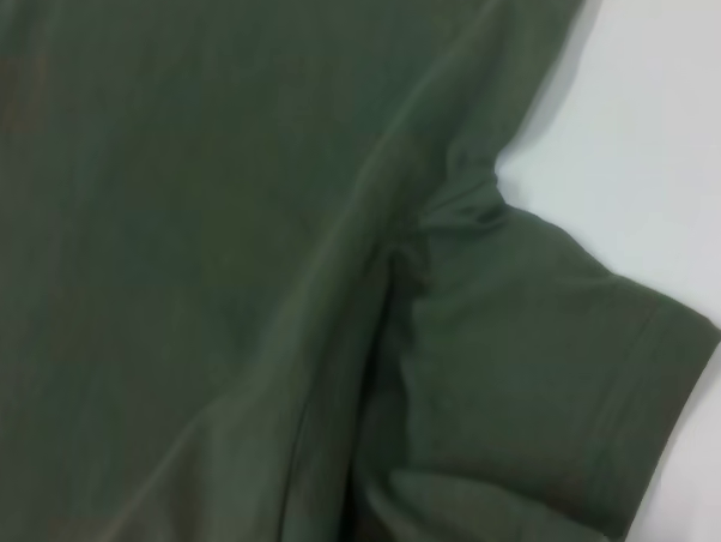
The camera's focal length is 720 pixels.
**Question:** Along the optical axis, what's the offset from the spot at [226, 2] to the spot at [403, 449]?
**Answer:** -10.1 cm

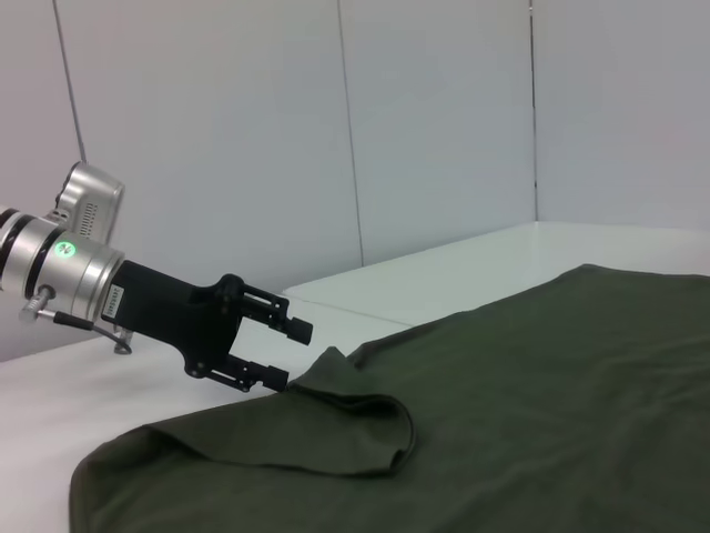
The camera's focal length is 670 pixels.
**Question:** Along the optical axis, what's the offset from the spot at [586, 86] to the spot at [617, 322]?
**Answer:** -49.9 cm

